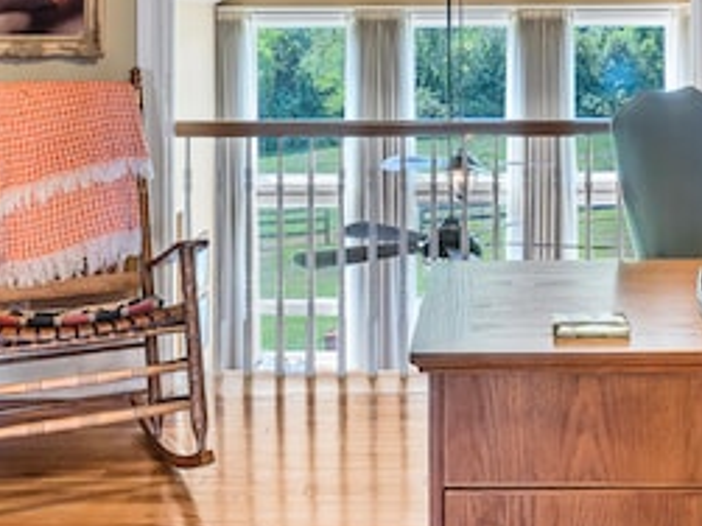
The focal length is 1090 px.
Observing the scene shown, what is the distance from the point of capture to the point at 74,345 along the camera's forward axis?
309 centimetres

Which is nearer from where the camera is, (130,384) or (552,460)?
(552,460)

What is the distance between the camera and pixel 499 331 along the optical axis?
5.34 feet

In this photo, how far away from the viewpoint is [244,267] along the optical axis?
4334 millimetres

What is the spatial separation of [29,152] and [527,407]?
2.21 m

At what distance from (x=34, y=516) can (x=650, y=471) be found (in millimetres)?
1887

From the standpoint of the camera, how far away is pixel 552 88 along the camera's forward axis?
8.54m

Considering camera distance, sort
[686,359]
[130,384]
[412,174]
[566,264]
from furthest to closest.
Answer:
[412,174] → [130,384] → [566,264] → [686,359]

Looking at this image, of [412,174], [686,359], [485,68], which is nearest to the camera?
[686,359]

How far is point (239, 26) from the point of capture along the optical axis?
8.90 meters

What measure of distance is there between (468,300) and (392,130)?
2183 millimetres

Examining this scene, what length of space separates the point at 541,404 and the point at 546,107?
289 inches

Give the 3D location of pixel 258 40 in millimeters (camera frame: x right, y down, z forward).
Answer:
(-748, -1829, 8950)

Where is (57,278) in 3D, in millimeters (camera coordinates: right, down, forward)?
(-862, 34, 3413)

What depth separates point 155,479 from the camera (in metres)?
3.12

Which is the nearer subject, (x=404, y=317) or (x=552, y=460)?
(x=552, y=460)

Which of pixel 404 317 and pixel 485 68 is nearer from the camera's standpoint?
pixel 404 317

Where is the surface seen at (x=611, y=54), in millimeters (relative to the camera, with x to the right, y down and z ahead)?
(2105, -1680, 8529)

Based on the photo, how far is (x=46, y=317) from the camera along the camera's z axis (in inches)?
121

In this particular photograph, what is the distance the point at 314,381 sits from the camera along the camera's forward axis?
154 inches

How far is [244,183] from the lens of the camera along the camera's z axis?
4.20 meters

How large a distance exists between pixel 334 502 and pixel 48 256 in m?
1.15

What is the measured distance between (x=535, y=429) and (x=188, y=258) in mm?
1897
